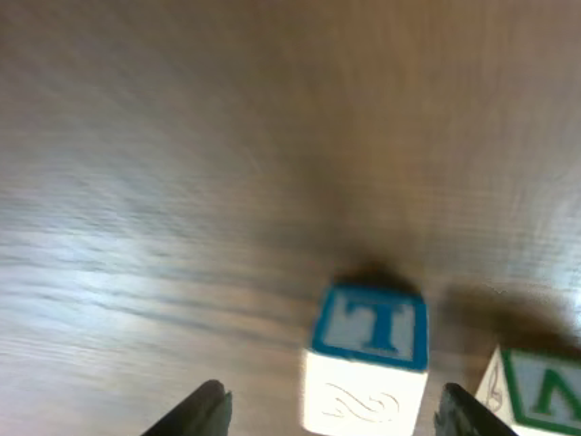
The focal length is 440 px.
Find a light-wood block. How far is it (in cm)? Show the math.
Location: (365, 355)
Edge pixels: (304, 354), (427, 375)
Apparent size = sqrt((427 - 304)^2 + (375 - 354)^2) = 125 px
Actual size ≈ 3.0 cm
Depth = focal length * actual size / apparent size = 440 * 3.0 / 125 = 10.6 cm
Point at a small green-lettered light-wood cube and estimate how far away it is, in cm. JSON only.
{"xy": [543, 393], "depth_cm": 11.9}
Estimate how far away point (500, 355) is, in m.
0.131
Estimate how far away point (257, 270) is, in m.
0.135
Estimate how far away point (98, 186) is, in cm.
13.0
